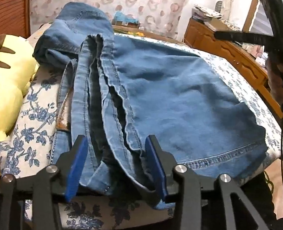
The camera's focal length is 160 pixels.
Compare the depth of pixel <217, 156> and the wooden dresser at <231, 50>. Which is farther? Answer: The wooden dresser at <231, 50>.
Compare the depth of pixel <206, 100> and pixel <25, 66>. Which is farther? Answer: Pixel <25, 66>.
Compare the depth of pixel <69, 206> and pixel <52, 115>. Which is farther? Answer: Pixel <52, 115>.
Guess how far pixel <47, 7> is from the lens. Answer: About 1.349 m.
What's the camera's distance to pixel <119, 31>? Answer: About 1.205 m.
